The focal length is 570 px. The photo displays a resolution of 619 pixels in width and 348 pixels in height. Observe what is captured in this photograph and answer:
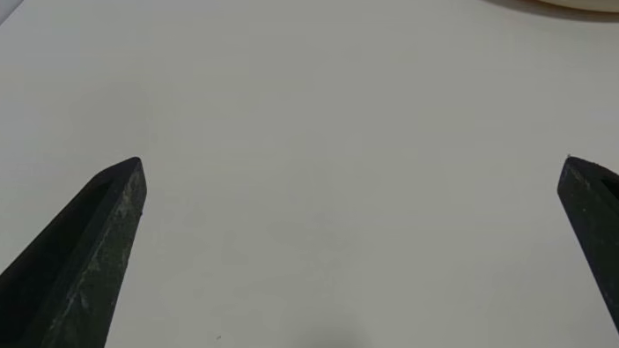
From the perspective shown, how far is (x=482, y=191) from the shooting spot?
0.292 meters

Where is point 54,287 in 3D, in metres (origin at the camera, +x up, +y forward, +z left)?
(-0.018, 0.090, 0.041)

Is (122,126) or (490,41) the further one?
(490,41)

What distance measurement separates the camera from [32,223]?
285mm

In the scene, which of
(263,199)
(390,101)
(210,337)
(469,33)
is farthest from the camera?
(469,33)

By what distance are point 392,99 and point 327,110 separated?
0.042 m

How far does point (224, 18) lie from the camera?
44.7 cm

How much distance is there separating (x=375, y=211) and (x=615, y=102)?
0.175 meters

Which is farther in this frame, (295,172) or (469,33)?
(469,33)

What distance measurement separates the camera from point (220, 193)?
29.7 cm

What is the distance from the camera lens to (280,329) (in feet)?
0.775

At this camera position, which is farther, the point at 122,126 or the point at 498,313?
the point at 122,126

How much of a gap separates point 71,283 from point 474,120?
0.285 m

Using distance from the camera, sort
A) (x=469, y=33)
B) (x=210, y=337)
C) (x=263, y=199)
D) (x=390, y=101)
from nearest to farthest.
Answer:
1. (x=210, y=337)
2. (x=263, y=199)
3. (x=390, y=101)
4. (x=469, y=33)

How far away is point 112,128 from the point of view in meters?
0.342

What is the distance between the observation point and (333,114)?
345 millimetres

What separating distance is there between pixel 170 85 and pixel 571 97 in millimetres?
255

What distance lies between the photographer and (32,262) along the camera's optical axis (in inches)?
3.76

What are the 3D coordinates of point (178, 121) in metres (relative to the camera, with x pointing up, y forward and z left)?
(0.032, 0.345, 0.080)

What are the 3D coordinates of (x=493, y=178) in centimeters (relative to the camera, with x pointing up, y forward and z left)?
(-0.2, 30.0, -9.7)

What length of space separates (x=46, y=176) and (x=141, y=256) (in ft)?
0.289

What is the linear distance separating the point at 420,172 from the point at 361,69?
0.107 metres

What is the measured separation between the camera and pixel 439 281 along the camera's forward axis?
252 mm
